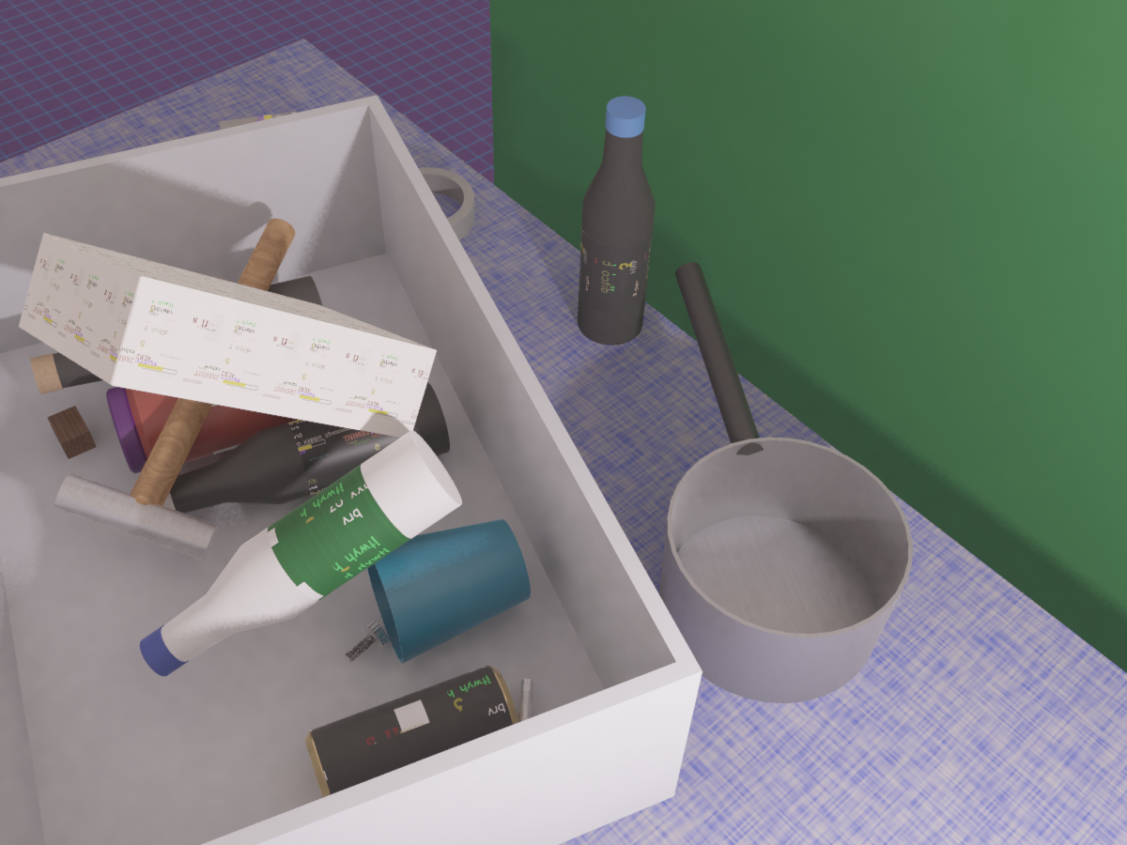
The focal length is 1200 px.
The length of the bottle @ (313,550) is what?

~9.3in

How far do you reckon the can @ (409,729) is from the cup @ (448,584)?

~4.0in

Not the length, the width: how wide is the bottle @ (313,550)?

~2.3in

